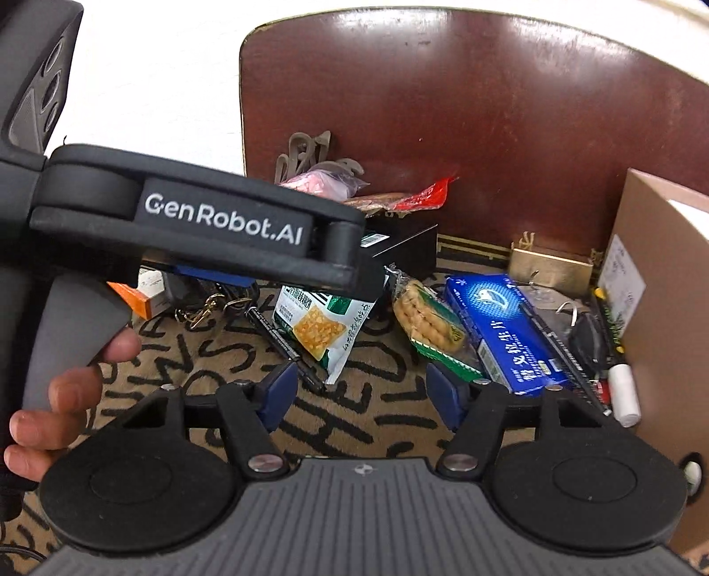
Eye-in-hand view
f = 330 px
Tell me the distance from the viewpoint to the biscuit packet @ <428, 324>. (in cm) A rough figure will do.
18 cm
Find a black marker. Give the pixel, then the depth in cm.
<284, 344>, 21 cm
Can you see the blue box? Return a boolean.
True
